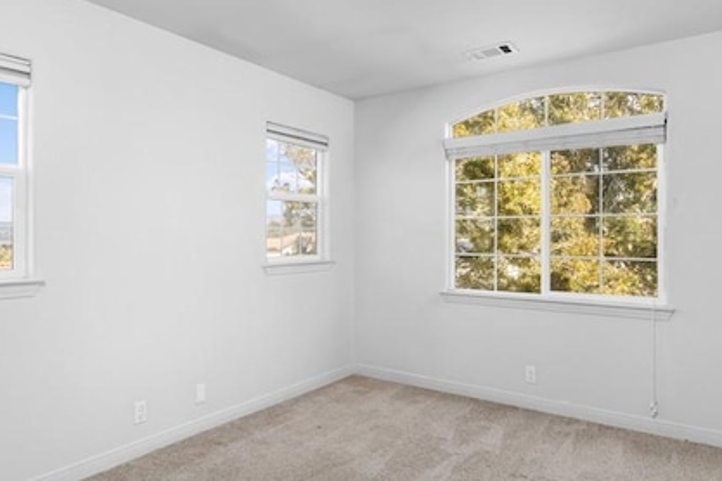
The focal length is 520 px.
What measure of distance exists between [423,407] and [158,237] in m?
2.27

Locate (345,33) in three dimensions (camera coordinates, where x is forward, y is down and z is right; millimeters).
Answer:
(3235, -1291, -100)

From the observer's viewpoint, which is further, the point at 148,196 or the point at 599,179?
the point at 599,179

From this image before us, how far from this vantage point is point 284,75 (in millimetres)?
4081

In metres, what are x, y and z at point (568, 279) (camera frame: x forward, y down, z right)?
(3.85, 0.29, 1.53)

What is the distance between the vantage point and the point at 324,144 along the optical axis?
4533 mm

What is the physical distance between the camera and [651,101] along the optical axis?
11.6 feet

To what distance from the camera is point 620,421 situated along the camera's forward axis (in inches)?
139

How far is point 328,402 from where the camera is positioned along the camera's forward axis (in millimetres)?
4046

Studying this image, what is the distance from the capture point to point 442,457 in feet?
10.0

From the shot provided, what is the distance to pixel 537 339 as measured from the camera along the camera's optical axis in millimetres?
3889

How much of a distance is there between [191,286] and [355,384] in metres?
1.83

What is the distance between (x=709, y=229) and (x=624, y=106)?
1.00 meters

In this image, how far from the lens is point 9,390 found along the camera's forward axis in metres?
2.48

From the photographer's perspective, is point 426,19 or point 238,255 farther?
point 238,255

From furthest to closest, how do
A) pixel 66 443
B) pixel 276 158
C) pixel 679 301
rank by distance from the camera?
pixel 276 158
pixel 679 301
pixel 66 443

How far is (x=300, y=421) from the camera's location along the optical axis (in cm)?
363

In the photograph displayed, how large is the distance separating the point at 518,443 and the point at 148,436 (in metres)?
2.28

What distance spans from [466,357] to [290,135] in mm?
2295

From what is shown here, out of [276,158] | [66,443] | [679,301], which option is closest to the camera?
[66,443]

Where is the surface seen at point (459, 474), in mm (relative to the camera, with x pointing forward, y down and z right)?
(2827, 1277, 535)

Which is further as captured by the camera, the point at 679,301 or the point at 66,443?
the point at 679,301

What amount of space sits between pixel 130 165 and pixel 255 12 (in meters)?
1.14
